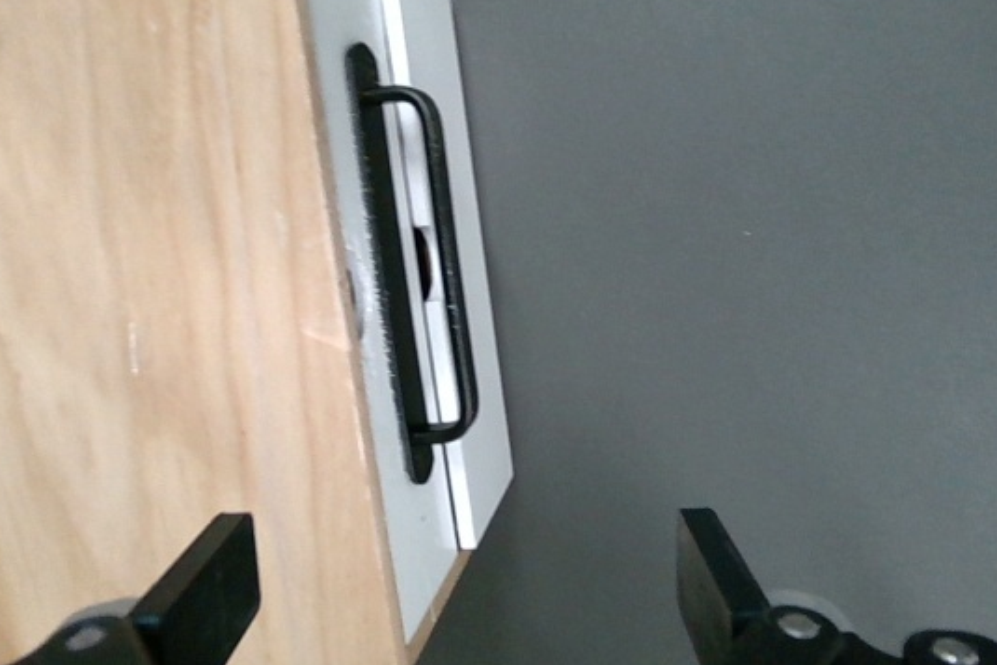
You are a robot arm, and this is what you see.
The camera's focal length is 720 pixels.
What is the up/down distance the TCP must travel in the tool frame to align with the drawer located at (166, 319)? A rough figure will do.

Up by 4 centimetres

Is the gripper currently to the right of the drawer located at (166, 319), so that it must move left? Answer yes or no.

Yes

How much more forward travel do the fingers need to be level with the drawer located at (166, 319)? A rough figure will do.

Approximately 14 centimetres

